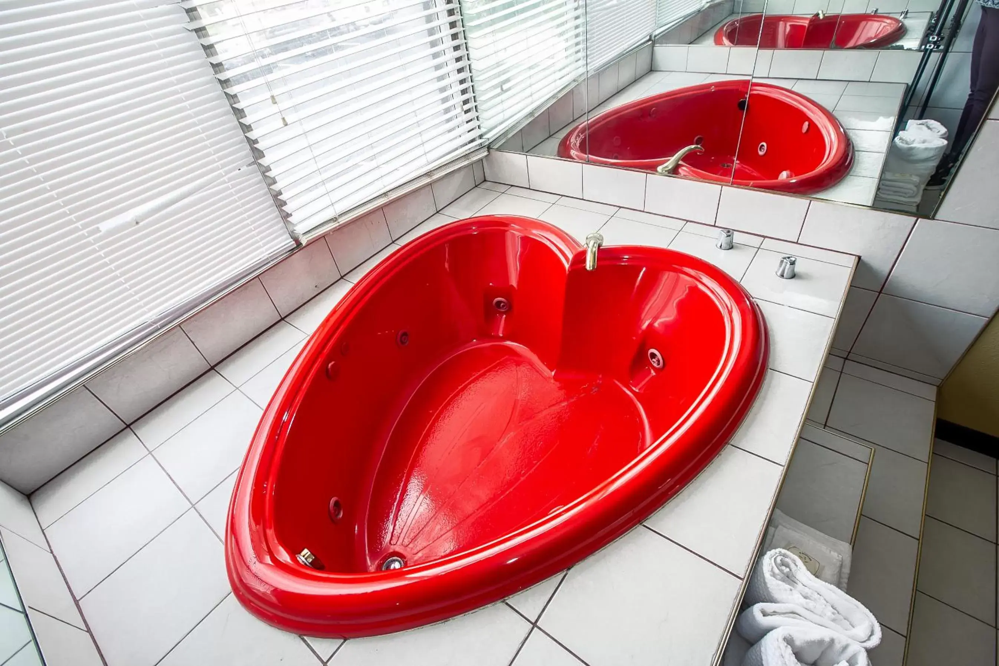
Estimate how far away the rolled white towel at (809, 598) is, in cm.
76.6
